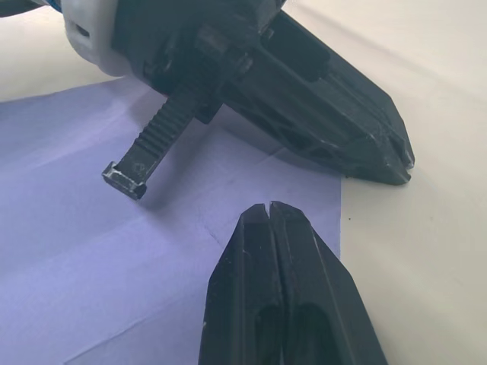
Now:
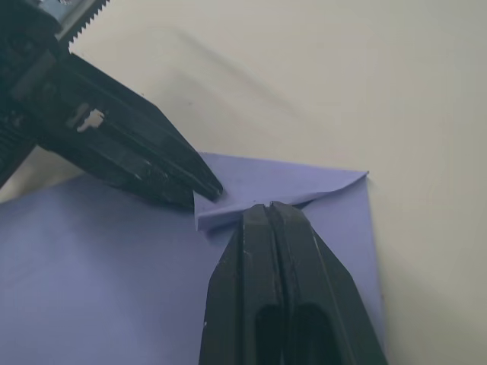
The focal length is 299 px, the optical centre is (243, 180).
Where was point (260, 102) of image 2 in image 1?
hidden
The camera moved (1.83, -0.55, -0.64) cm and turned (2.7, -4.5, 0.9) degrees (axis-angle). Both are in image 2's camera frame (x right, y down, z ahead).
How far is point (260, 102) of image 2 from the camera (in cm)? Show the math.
Match in image 1: hidden, so can't triangulate
Estimated depth ≈ 15.6 cm
